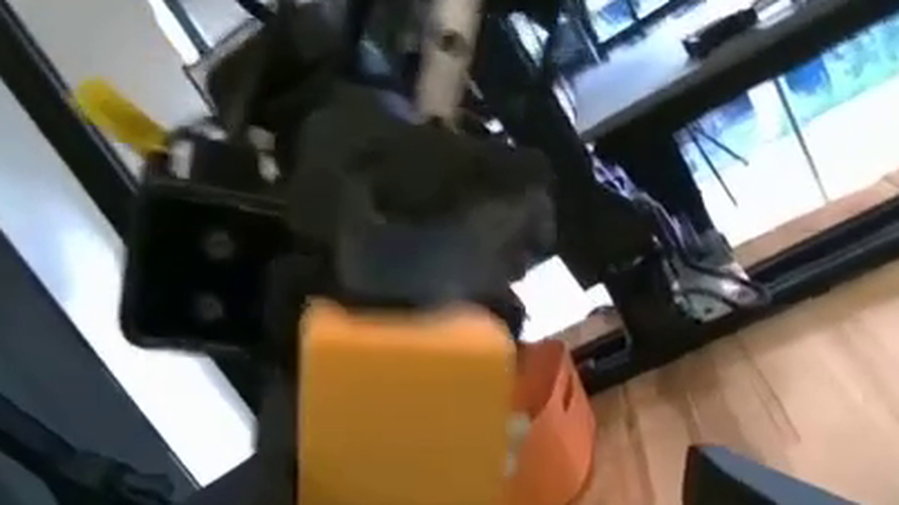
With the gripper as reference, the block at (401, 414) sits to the left.
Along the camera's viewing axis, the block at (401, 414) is 11.1 centimetres out.
